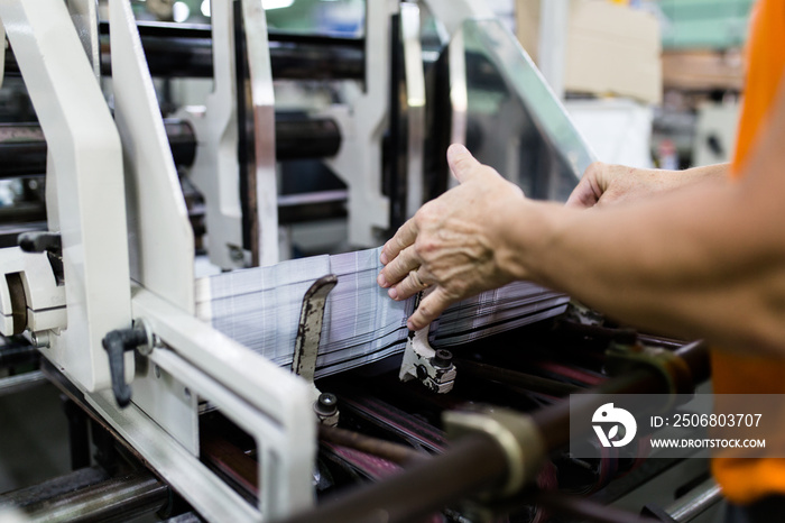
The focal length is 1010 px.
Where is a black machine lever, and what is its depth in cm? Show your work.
Position in the image: (116, 358)
Endpoints: (118, 404), (125, 329)
Span in pixels = √((125 - 118)² + (404 - 329)²) = 75 px
Actual span ≈ 7.8 cm
Distance = focal length · actual span / span in pixels = 1010 · 7.8 / 75 = 105.0 cm
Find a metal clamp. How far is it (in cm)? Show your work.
Position in the image: (312, 345)
Endpoints: (314, 282), (321, 422)
Span in pixels = √((321 - 314)² + (422 - 282)²) = 140 px
Actual span ≈ 15.4 cm
Distance = focal length · actual span / span in pixels = 1010 · 15.4 / 140 = 111.1 cm
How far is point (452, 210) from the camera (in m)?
1.039
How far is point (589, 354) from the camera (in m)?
1.389
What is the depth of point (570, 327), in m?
1.414
